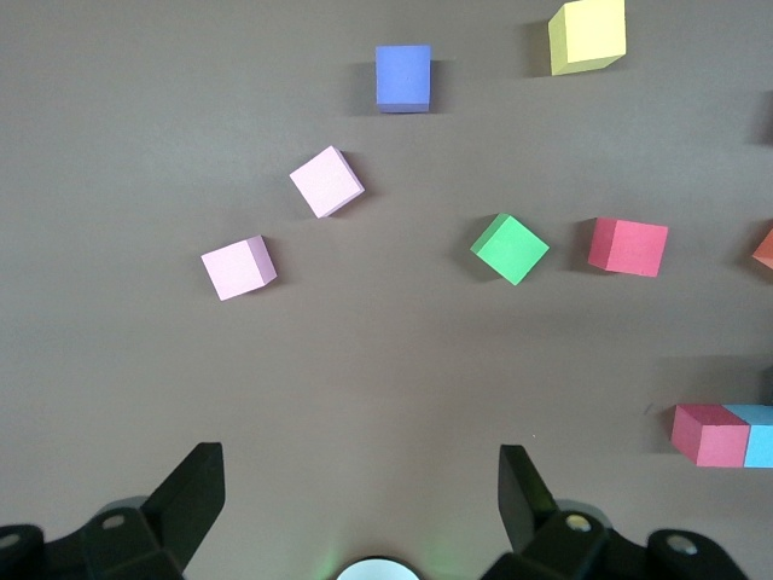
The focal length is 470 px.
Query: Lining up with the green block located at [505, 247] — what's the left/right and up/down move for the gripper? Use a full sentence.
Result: The gripper is lined up with the green block located at [505, 247] once it moves 14.5 centimeters right and 8.4 centimeters up.
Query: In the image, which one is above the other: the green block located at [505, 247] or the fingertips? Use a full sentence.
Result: The green block located at [505, 247] appears above the fingertips in the image.
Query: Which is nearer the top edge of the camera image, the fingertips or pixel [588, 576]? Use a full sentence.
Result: The fingertips are nearer the top of the camera image than pixel [588, 576].
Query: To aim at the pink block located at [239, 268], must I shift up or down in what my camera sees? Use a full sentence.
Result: From the wrist cam's viewpoint, getting the tool on the pink block located at [239, 268] means going up.
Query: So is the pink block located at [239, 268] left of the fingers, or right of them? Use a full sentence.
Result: To center on the pink block located at [239, 268], the arm must translate left.
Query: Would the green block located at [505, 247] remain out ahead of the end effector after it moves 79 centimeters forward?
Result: No
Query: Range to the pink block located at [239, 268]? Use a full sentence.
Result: In this image, the depth of the pink block located at [239, 268] is roughly 56.8 centimeters.
